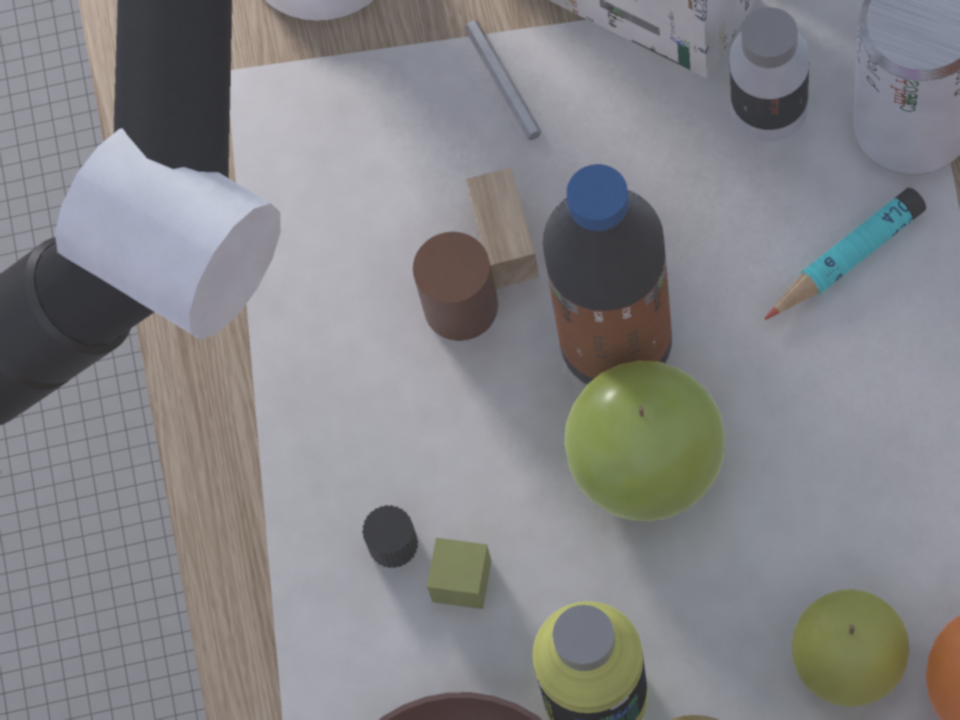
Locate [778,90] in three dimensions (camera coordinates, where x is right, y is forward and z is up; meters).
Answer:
(0.161, 1.589, 0.145)

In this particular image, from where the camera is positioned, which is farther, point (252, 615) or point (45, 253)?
point (252, 615)

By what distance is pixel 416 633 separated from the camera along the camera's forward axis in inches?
61.37

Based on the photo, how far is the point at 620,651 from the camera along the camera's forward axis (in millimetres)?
1449

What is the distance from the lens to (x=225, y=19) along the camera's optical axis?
1.341 m

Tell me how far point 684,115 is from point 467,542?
0.937 feet

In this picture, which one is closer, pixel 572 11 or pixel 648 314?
pixel 648 314

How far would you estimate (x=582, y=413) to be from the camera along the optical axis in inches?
60.09

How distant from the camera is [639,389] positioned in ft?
4.979

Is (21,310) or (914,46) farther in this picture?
(914,46)

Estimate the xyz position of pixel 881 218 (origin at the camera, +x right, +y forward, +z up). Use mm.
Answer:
(219, 1606, 77)

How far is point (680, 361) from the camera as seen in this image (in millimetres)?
1603

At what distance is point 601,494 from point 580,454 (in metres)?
0.023

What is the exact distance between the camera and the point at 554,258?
147.9cm

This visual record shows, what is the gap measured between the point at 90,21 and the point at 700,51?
1.179ft

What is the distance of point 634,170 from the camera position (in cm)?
164.8

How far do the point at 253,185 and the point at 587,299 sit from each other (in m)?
0.266
